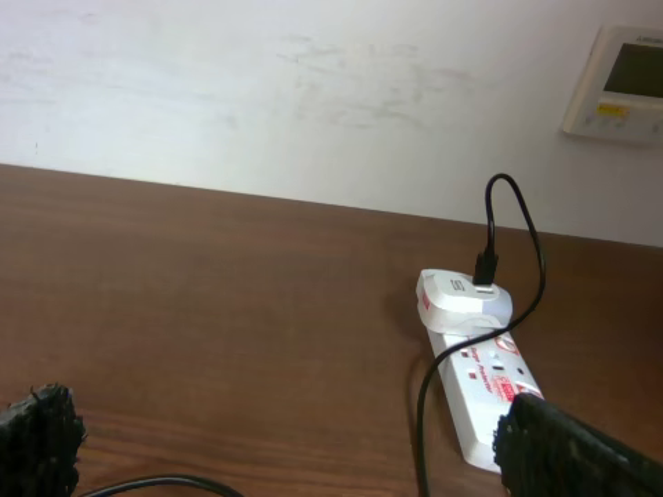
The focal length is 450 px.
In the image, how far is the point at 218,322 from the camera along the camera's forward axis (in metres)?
0.38

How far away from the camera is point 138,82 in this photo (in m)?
0.54

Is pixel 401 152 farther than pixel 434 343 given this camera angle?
Yes

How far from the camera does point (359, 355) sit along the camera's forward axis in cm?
37.1

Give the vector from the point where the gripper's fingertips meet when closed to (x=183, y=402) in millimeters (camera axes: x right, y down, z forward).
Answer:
(-93, 70, 203)

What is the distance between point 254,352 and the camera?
353mm

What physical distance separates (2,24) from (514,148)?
65.8cm

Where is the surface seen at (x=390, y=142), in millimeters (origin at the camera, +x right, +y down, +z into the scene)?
(76, -139, 595)

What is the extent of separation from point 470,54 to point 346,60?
0.485 ft

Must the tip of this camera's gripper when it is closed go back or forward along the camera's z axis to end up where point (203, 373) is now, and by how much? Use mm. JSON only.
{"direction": "forward", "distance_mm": 230}

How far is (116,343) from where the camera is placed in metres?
0.33

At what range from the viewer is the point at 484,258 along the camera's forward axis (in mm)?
386

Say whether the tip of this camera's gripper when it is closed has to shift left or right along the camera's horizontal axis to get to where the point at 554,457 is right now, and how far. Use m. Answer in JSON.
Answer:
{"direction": "right", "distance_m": 0.047}

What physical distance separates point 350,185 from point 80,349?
0.40 m

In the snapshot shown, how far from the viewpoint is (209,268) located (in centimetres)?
44.5

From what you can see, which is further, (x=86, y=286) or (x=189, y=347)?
(x=86, y=286)

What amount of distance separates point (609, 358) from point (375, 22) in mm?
427

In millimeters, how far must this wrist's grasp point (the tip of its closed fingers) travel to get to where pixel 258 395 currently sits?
236

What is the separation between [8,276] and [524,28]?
0.61 meters

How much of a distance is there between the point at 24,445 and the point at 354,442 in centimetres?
25.1

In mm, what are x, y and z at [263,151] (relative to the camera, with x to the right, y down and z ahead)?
(-92, -130, 594)

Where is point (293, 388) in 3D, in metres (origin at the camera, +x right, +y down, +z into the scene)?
(-0.028, 0.102, 0.327)

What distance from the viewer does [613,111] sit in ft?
1.89

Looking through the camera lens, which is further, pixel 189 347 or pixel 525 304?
pixel 525 304

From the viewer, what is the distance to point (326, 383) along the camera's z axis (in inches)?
13.32

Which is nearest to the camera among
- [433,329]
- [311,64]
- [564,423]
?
[564,423]

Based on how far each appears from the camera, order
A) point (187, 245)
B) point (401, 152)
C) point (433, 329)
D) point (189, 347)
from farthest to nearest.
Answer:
point (401, 152)
point (187, 245)
point (433, 329)
point (189, 347)
